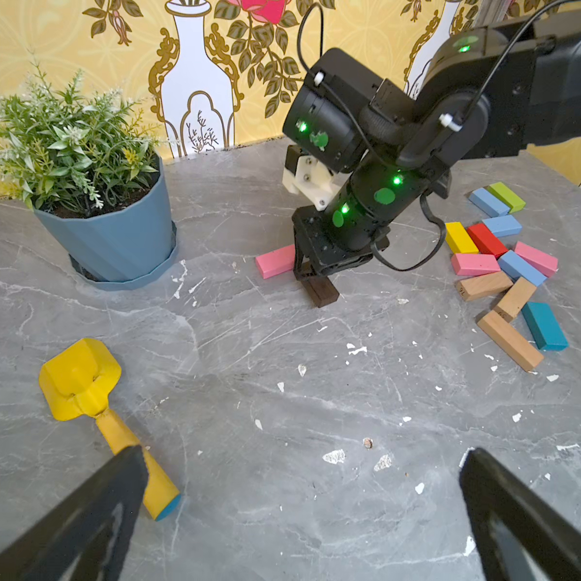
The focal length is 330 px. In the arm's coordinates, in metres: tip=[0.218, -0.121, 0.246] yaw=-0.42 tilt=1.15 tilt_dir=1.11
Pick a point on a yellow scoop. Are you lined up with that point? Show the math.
Yellow scoop: at (80, 376)
Going straight down, the gripper lands at: (273, 527)
Gap right in the image ≈ -0.197 m
Gap up in the image ≈ 0.112 m
Image right, in the arm's axes = (cos(yaw), sin(yaw)) = (cos(-0.42), sin(-0.42)) = (0.913, -0.408)
Image up, in the arm's axes = (-sin(yaw), cos(yaw)) = (0.408, 0.913)
Move = gap right * image right + gap up * image up = -0.197 * (0.913, -0.408) + 0.112 * (0.408, 0.913) = (-0.134, 0.183) m
New position = tip + move = (0.218, -0.121) + (-0.134, 0.183) = (0.084, 0.062) m
Length of the move = sqrt((-0.134)^2 + 0.183^2) = 0.227 m
Lined up (within 0.02 m)? 0.227 >= 0.02, so no
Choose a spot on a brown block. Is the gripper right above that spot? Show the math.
Brown block: at (496, 328)
Going straight down, the gripper lands at: (273, 527)
Gap right in the image ≈ 0.268 m
Gap up in the image ≈ 0.190 m
Image right, in the arm's axes = (cos(yaw), sin(yaw)) = (cos(-0.42), sin(-0.42)) = (0.913, -0.408)
Image up, in the arm's axes = (-sin(yaw), cos(yaw)) = (0.408, 0.913)
Move = gap right * image right + gap up * image up = 0.268 * (0.913, -0.408) + 0.190 * (0.408, 0.913) = (0.322, 0.064) m
New position = tip + move = (0.218, -0.121) + (0.322, 0.064) = (0.540, -0.057) m
Length of the move = sqrt(0.322^2 + 0.064^2) = 0.328 m
Lined up (within 0.02 m)? 0.328 >= 0.02, so no
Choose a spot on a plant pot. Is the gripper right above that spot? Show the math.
Plant pot: at (122, 245)
Going straight down, the gripper lands at: (273, 527)
Gap right in the image ≈ -0.173 m
Gap up in the image ≈ 0.224 m
Image right, in the arm's axes = (cos(yaw), sin(yaw)) = (cos(-0.42), sin(-0.42)) = (0.913, -0.408)
Image up, in the arm's axes = (-sin(yaw), cos(yaw)) = (0.408, 0.913)
Move = gap right * image right + gap up * image up = -0.173 * (0.913, -0.408) + 0.224 * (0.408, 0.913) = (-0.067, 0.275) m
New position = tip + move = (0.218, -0.121) + (-0.067, 0.275) = (0.151, 0.154) m
Length of the move = sqrt((-0.067)^2 + 0.275^2) = 0.283 m
Lined up (within 0.02 m)? 0.283 >= 0.02, so no
